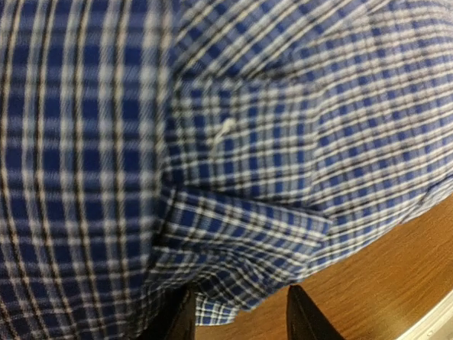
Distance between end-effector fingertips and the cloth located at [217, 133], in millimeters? 66 millimeters
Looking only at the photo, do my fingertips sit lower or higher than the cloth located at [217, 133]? lower
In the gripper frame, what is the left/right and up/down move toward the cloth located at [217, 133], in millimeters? left 7 millimeters; up 65 millimeters
